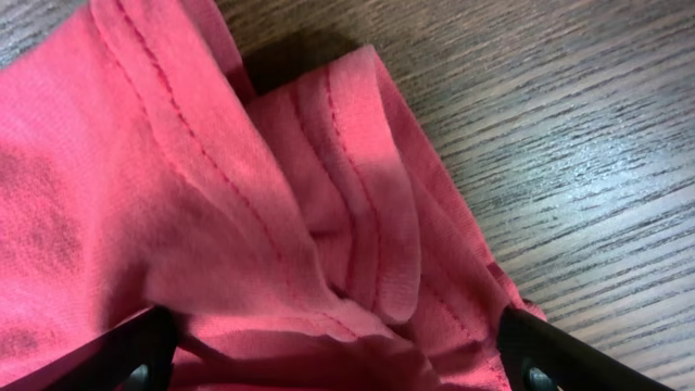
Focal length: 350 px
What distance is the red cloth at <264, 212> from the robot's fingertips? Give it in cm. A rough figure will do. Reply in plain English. The Euclidean distance from the gripper fingertips to the red cloth at <264, 212> is 4 cm.
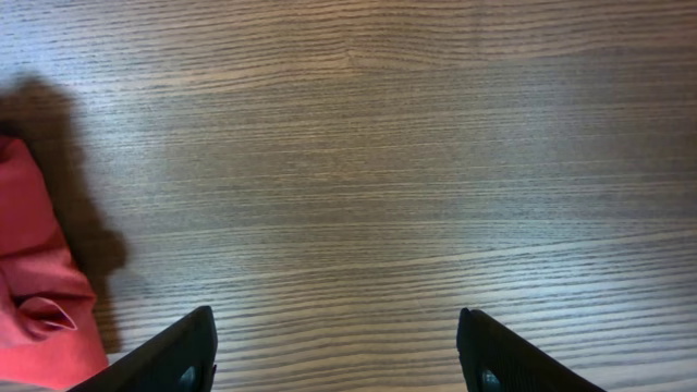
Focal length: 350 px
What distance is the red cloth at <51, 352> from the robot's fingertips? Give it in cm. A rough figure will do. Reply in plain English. The Euclidean distance from the gripper fingertips to the red cloth at <51, 352> is 22 cm.
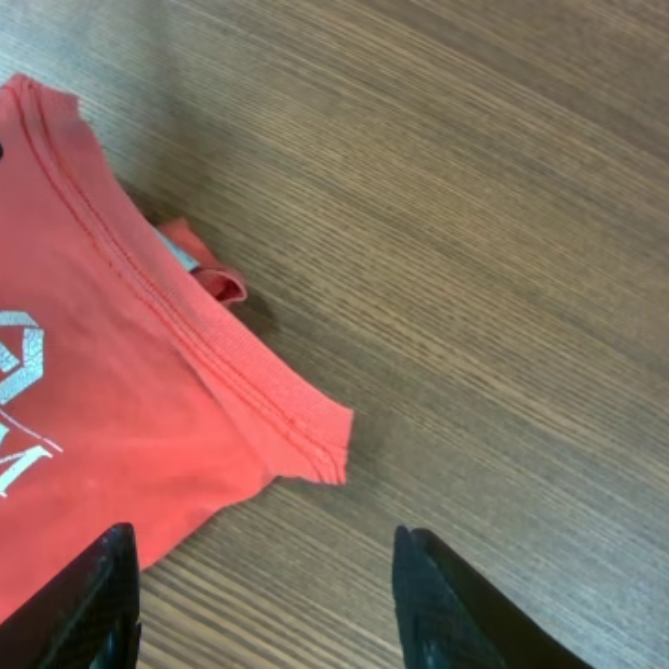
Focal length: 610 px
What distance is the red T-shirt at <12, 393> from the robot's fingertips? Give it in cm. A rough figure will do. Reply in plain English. The Euclidean distance from the gripper fingertips to the red T-shirt at <12, 393> is 19 cm.
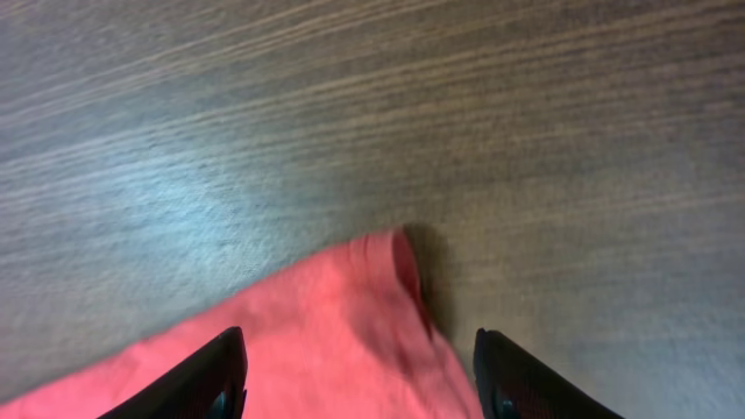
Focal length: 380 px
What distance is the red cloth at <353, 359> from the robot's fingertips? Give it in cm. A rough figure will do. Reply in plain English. The Euclidean distance from the gripper fingertips to the red cloth at <353, 359> is 4 cm.
